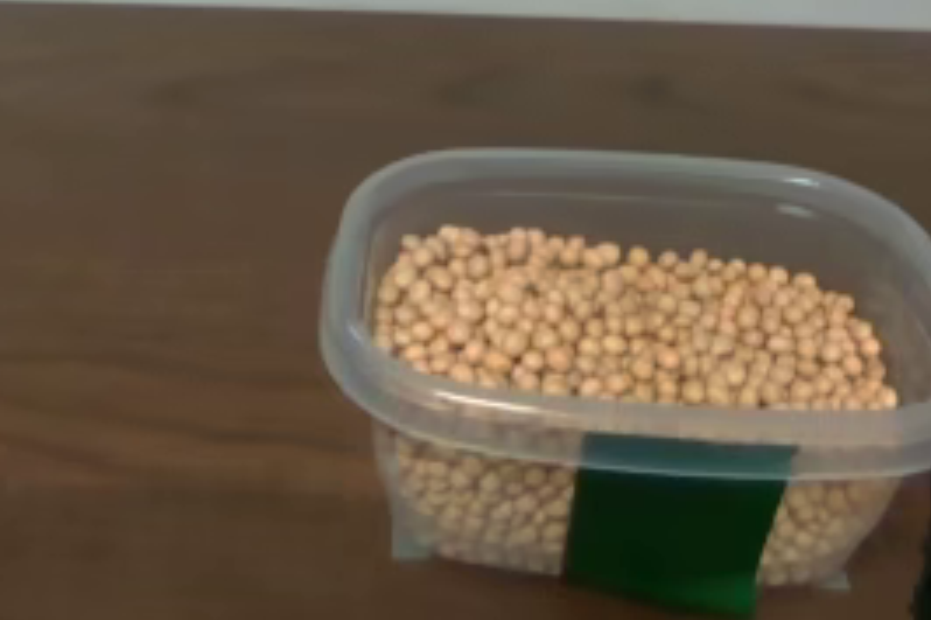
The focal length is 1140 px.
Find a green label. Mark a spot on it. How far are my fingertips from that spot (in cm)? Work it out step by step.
Where the fingertips would meet: pixel (329, 604), depth ≈ 9.5 cm
Green label: pixel (666, 527), depth ≈ 27.0 cm
Forward = object depth − fingertip depth = 27.0 − 9.5 = 17.5 cm
Right of the fingertips ≈ 8.0 cm
Down from the fingertips ≈ 4.6 cm
Distance = √(forward² + right² + down²) = √(17.5² + 8.0² + 4.6²) = 19.8 cm
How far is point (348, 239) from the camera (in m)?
0.310
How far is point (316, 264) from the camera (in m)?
0.424
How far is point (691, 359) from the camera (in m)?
0.285
